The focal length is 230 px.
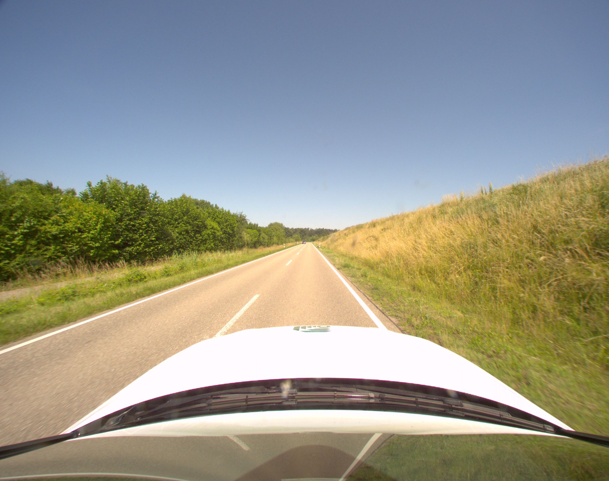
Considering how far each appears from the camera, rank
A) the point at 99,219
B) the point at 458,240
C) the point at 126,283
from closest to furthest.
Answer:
1. the point at 126,283
2. the point at 458,240
3. the point at 99,219

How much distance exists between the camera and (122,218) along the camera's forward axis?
1571 centimetres

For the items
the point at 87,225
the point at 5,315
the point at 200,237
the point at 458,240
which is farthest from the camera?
the point at 200,237

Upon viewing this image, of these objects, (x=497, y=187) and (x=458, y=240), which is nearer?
(x=458, y=240)

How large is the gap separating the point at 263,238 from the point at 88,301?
56.8 meters

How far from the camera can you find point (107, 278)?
28.3ft

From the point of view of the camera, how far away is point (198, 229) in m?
25.3

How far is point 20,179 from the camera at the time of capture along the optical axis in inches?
423

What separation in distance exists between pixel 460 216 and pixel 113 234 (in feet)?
64.5

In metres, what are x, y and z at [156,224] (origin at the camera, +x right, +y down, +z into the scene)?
(-12.39, -1.20, 18.50)

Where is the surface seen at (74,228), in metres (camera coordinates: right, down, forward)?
(-12.39, -0.56, 12.04)

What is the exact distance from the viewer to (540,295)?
4.81 meters

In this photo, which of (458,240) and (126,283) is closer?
(126,283)

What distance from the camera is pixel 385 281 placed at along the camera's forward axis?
336 inches

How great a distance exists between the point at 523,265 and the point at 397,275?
4.06 metres

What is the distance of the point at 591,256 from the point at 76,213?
66.4ft

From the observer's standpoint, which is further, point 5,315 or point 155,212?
point 155,212

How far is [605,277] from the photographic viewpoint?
4.17 meters

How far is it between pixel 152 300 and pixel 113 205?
13.9 m

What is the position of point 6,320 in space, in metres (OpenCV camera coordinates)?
(-5.64, 1.49, 4.25)

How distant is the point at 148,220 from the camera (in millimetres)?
17290

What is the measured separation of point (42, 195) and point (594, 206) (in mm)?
21705

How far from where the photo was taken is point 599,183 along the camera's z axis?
7.09 meters
